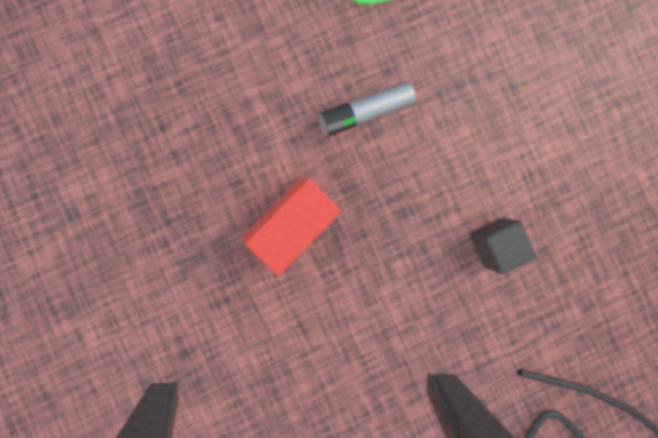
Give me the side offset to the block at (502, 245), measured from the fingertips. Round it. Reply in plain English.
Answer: My estimate is 6 in right.
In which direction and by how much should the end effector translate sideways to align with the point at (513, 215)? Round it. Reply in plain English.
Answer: Roughly 7 in right.
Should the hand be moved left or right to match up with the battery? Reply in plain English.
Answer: My answer: right.
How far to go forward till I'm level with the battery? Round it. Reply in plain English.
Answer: The battery is 9 in ahead.
